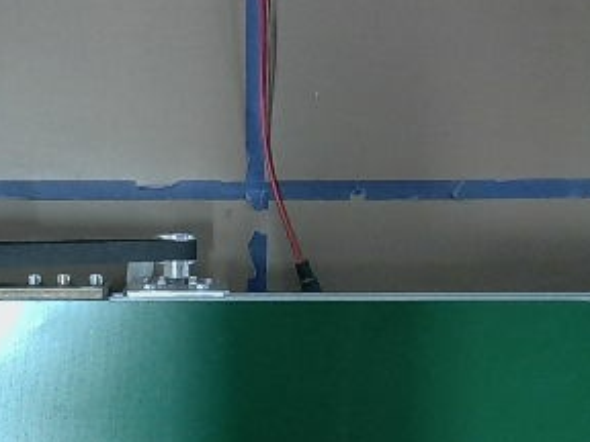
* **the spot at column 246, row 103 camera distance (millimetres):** 498
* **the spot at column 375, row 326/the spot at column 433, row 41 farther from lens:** spot at column 433, row 41
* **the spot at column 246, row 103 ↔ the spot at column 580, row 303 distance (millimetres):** 188
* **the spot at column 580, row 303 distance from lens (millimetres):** 450
